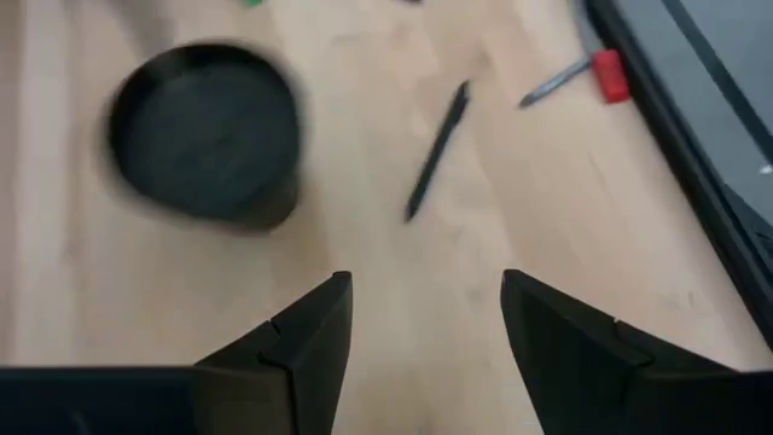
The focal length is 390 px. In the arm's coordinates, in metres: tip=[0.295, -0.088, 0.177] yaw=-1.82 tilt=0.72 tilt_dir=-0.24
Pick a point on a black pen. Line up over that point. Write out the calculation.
Black pen: pixel (457, 108)
Going straight down, the gripper lands at: (404, 336)
Gap right in the picture ≈ 0.048 m
Gap up in the picture ≈ 0.192 m
Picture right, in the arm's axes = (cos(yaw), sin(yaw)) = (cos(-1.82), sin(-1.82)) = (-0.247, -0.969)
Picture up, in the arm's axes = (-sin(yaw), cos(yaw)) = (0.969, -0.247)
Move = gap right * picture right + gap up * picture up = 0.048 * (-0.247, -0.969) + 0.192 * (0.969, -0.247) = (0.174, -0.094) m
Target = tip + move = (0.295, -0.088) + (0.174, -0.094) = (0.469, -0.182) m
Length of the move = sqrt(0.174^2 + (-0.094)^2) = 0.198 m
Lined up already (within 0.02 m)? 0.198 >= 0.02, so no
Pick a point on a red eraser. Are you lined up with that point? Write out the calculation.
Red eraser: pixel (608, 64)
Going straight down, the gripper lands at: (404, 336)
Gap right in the picture ≈ 0.188 m
Gap up in the picture ≈ 0.237 m
Picture right, in the arm's axes = (cos(yaw), sin(yaw)) = (cos(-1.82), sin(-1.82)) = (-0.247, -0.969)
Picture up, in the arm's axes = (-sin(yaw), cos(yaw)) = (0.969, -0.247)
Move = gap right * picture right + gap up * picture up = 0.188 * (-0.247, -0.969) + 0.237 * (0.969, -0.247) = (0.183, -0.241) m
Target = tip + move = (0.295, -0.088) + (0.183, -0.241) = (0.478, -0.329) m
Length of the move = sqrt(0.183^2 + (-0.241)^2) = 0.303 m
Lined up (within 0.02 m)? 0.303 >= 0.02, so no
